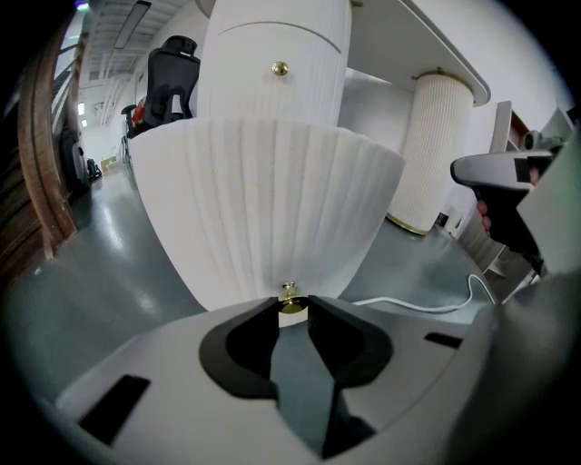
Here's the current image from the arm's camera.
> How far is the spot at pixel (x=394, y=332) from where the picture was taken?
1.7 in.
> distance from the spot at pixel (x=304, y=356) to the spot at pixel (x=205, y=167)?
11.8 in.
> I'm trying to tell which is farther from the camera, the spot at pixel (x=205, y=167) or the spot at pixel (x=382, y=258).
The spot at pixel (x=382, y=258).
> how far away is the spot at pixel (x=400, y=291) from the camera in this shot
11.2 in.
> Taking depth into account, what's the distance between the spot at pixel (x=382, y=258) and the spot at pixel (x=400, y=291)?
4.8 in.
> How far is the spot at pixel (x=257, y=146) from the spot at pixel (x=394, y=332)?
4.4 in.
